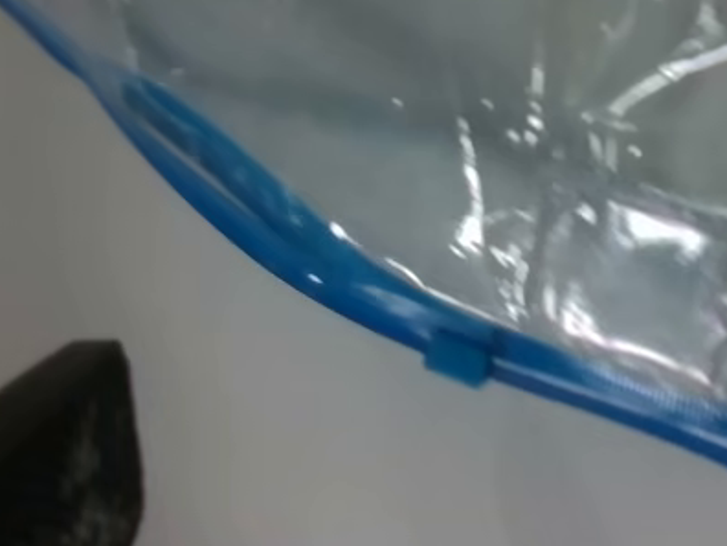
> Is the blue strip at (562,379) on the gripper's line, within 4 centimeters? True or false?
False.
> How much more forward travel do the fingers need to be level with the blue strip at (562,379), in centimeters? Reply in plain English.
Ignoring sideways offset, the blue strip at (562,379) is ahead of the fingertips along the tool axis by 7.9 centimeters.
